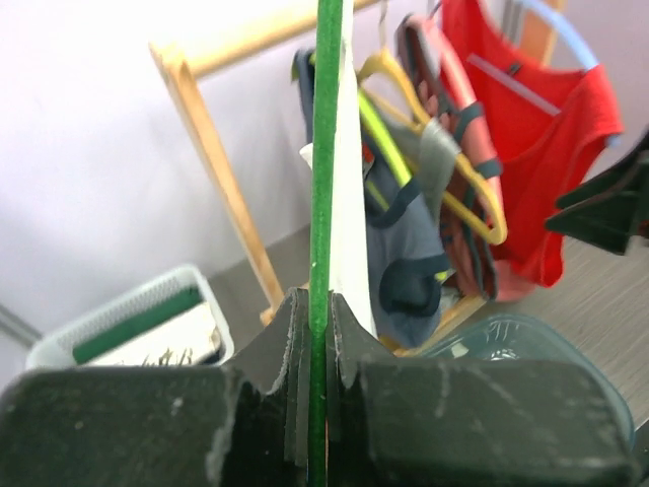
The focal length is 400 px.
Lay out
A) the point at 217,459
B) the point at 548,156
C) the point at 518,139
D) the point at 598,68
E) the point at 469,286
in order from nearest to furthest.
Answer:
the point at 217,459
the point at 598,68
the point at 548,156
the point at 518,139
the point at 469,286

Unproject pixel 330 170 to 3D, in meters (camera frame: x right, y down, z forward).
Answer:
(0.001, -0.021, 0.112)

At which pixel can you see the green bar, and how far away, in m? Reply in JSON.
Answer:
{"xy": [325, 152], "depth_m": 0.111}

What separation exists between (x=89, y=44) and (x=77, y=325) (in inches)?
20.14

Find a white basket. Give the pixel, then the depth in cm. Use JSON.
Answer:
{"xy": [132, 325], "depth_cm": 77.5}

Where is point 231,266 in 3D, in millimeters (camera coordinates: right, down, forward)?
(-220, 48, 935)

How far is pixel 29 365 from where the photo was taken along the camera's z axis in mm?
720

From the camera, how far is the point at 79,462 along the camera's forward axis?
2.9cm

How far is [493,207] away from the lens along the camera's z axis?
1.246 feet

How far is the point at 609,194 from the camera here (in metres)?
0.379

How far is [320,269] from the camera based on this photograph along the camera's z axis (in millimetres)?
113

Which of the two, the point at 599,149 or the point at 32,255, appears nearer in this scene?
the point at 599,149

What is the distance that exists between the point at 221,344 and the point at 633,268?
2.625 feet

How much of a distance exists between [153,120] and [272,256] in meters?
0.401

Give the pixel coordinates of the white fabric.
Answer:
[350, 203]

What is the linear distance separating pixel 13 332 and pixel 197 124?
2.115ft

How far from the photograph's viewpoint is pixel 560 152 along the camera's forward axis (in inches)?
19.91

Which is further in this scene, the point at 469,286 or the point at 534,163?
the point at 469,286

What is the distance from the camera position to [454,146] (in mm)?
400

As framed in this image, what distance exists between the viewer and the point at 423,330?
605 millimetres
